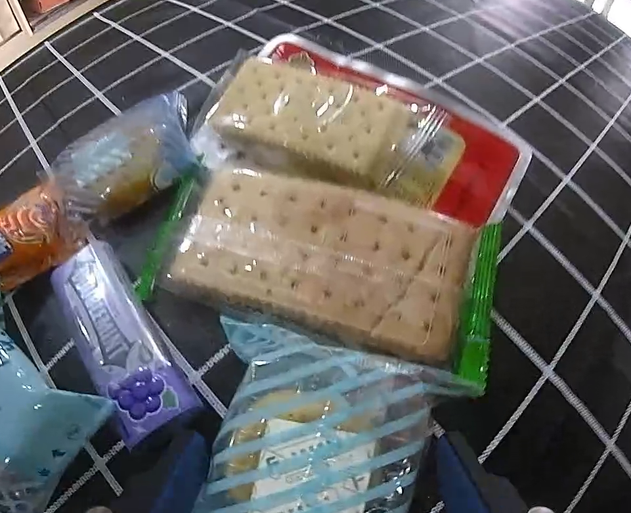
pixel (599, 172) range from camera:
0.193 m
closer one (pixel (551, 163), pixel (530, 286)):
Pixel (530, 286)
distance camera to pixel (427, 327):
0.125 m
pixel (73, 400) z distance from camera:
0.103 m
measured depth of pixel (412, 255):
0.135 m
